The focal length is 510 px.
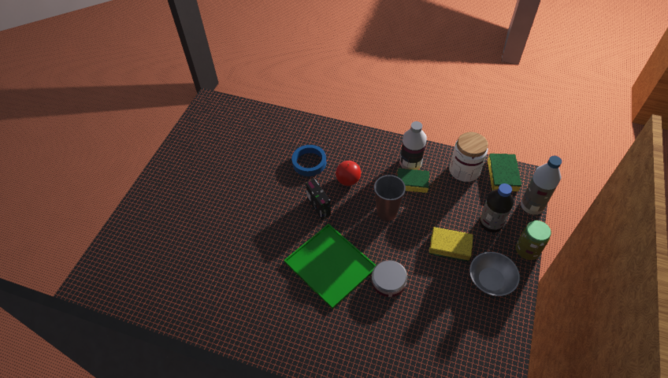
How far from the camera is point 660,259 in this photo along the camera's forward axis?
0.990 meters

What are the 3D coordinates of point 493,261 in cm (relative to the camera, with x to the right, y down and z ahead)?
(39.3, 17.8, 126.1)

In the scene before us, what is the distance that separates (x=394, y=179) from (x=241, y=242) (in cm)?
42.6

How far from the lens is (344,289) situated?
1.238m

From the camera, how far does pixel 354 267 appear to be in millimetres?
1272

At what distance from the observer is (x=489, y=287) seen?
123.2cm

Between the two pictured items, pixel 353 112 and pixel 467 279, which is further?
pixel 353 112

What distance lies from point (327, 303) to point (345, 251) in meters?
0.147

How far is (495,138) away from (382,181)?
1.531m

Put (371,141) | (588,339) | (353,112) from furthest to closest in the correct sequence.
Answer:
(353,112) → (371,141) → (588,339)

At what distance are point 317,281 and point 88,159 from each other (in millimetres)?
1871

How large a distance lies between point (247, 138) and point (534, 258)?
2.838ft

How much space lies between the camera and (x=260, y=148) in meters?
1.514

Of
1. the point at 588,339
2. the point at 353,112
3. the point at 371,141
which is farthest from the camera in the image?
the point at 353,112

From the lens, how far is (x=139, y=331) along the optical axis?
2.976 ft

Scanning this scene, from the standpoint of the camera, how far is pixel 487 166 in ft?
4.776

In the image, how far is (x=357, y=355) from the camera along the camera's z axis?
1.145 meters

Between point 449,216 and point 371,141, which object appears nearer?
point 449,216

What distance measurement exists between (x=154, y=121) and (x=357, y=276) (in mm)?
1920

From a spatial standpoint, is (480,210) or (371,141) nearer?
(480,210)

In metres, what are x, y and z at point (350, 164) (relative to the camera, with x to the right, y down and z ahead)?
(0.046, -0.065, 1.388)

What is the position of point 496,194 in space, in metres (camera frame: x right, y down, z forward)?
(0.395, 0.012, 1.241)

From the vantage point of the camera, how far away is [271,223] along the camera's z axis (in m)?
1.358
